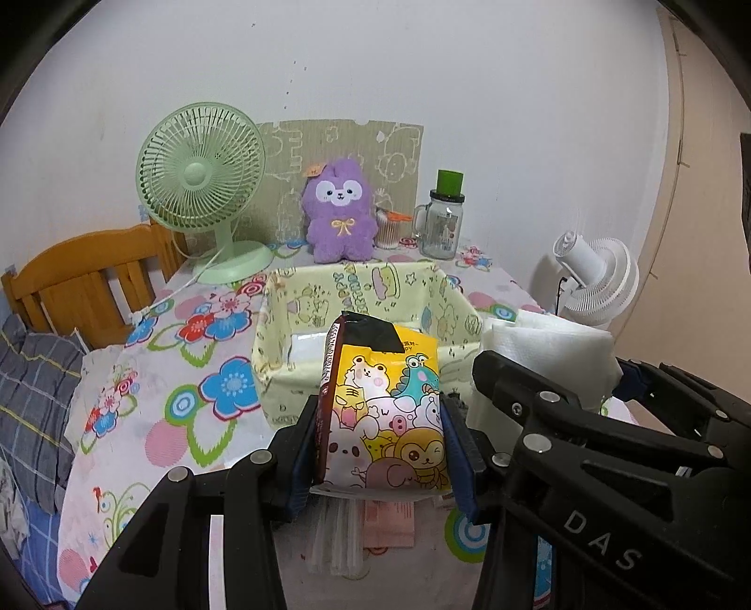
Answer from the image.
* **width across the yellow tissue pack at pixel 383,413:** 4.5 cm
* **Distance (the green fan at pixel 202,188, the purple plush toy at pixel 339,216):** 25.8 cm
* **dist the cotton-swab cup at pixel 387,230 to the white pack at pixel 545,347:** 53.6 cm
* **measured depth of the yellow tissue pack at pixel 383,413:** 9.9 cm
